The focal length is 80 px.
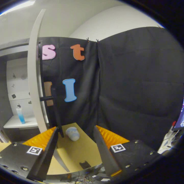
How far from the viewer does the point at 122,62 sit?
83.1 cm

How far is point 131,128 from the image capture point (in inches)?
29.25

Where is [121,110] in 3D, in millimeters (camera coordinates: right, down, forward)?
(336, 225, 875)

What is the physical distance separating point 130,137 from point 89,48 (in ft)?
4.713

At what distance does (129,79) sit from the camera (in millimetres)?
785

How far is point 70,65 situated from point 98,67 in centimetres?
40.7

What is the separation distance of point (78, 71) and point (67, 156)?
3.587 feet

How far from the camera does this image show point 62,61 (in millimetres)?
964

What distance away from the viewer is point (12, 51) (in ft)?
1.034

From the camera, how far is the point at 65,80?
1005mm

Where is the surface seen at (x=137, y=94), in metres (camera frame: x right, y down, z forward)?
(0.445, 0.018, 0.720)

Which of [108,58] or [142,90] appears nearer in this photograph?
[142,90]

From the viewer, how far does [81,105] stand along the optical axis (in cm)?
109.1

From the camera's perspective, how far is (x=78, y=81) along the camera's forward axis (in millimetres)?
1084

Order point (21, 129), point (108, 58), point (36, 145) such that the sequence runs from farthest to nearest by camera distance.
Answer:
point (108, 58) > point (21, 129) > point (36, 145)

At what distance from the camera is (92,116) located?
1187 mm

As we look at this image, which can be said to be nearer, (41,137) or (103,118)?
(41,137)

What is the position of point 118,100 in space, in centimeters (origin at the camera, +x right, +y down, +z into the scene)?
(30.1, 11.0, 91.8)

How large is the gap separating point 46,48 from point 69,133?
1202mm

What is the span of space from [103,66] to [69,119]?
0.952 meters

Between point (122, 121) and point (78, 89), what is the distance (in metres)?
0.715

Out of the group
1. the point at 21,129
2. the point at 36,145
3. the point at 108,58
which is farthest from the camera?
the point at 108,58
